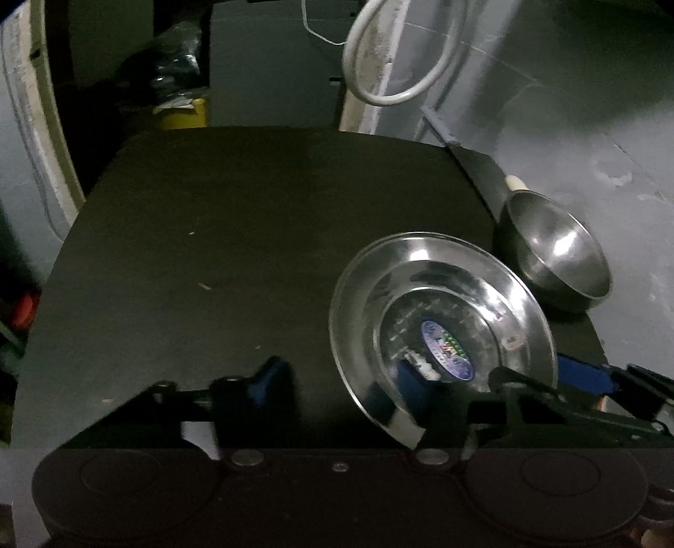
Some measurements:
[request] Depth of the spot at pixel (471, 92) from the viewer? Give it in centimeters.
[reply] approximately 40.8 cm
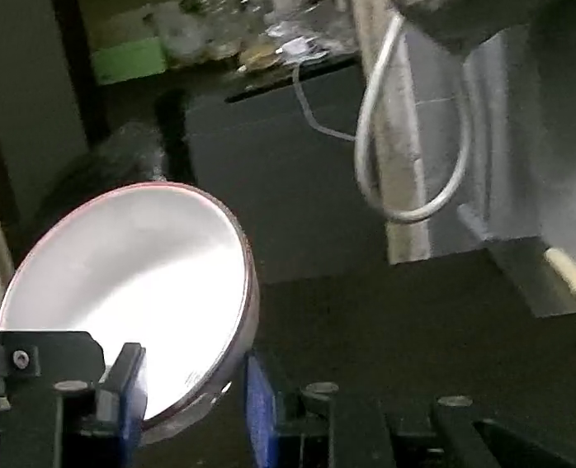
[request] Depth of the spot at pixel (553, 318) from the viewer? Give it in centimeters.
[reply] approximately 57.6 cm
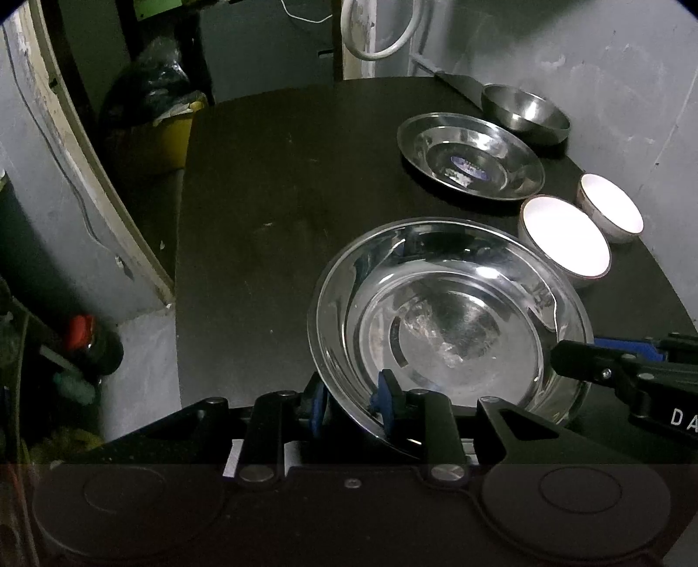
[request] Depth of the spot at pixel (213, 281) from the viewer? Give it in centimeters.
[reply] approximately 23.7 cm
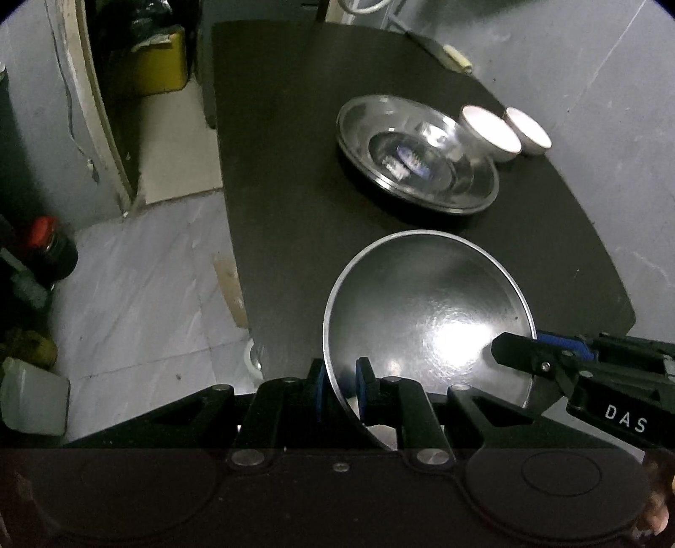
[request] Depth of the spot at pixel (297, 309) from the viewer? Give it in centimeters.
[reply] approximately 20.9 cm
